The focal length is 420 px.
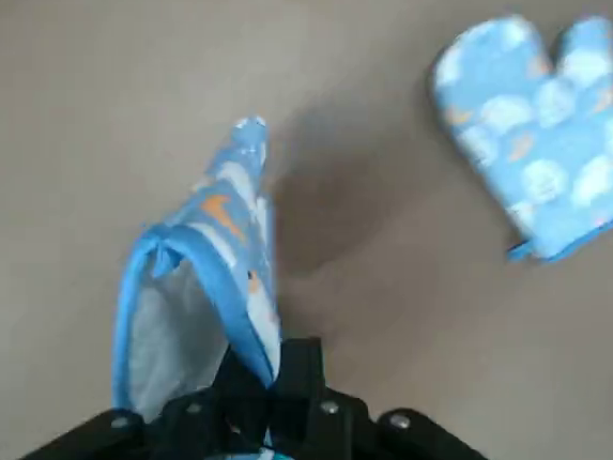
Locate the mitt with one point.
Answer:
(213,248)

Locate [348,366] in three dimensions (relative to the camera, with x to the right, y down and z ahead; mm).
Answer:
(51, 166, 503)

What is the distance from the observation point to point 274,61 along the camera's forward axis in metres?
0.41

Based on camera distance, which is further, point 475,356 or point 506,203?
point 475,356

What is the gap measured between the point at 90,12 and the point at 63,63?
0.06m

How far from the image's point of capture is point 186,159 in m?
0.43

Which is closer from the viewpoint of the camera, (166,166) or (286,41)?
(286,41)

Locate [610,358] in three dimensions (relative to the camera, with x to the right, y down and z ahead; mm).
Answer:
(382, 162, 519)

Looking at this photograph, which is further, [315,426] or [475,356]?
[475,356]

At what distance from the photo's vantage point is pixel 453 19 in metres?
0.41

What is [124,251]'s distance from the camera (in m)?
0.45

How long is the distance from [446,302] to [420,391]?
4.85 inches

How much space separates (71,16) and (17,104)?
0.10 metres

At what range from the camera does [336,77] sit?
16.30 inches

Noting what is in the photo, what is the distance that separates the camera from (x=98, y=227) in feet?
1.45

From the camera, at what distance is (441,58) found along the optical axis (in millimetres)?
413

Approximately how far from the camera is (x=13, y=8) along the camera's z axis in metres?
0.38

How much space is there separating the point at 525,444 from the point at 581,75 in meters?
0.46
